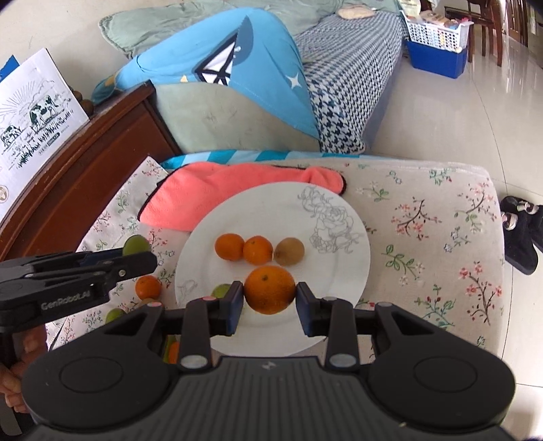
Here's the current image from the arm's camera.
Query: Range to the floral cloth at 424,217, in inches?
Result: 9.3 in
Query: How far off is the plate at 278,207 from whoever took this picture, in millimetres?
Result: 297 mm
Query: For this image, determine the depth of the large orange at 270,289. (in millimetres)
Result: 135 mm
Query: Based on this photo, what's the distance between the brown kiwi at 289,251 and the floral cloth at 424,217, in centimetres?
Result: 15.3 cm
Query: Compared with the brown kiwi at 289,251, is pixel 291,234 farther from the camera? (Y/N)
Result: Y
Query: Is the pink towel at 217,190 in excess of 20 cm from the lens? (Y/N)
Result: Y
